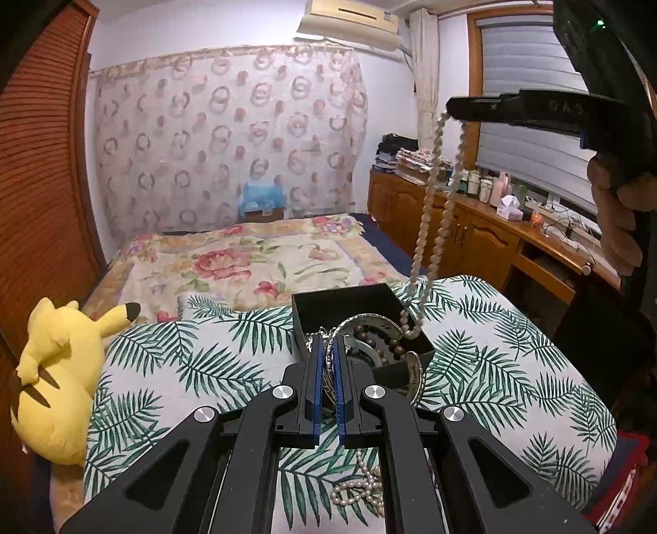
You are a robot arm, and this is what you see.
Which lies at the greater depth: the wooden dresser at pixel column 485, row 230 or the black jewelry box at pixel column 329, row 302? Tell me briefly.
The wooden dresser, it's more distant.

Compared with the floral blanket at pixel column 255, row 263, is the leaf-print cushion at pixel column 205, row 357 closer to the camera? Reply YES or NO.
YES.

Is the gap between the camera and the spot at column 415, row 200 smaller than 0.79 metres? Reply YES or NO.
NO.

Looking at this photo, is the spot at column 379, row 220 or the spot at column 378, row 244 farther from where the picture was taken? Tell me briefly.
That would be the spot at column 379, row 220.

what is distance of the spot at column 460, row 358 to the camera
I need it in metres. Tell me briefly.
0.30 metres or so.

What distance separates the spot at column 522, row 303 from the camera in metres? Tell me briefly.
Roughly 1.26 metres from the viewpoint.

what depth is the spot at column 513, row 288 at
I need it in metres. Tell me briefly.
It's roughly 1.17 metres from the lens.

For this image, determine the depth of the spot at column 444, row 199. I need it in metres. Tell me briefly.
Its depth is about 1.44 metres.

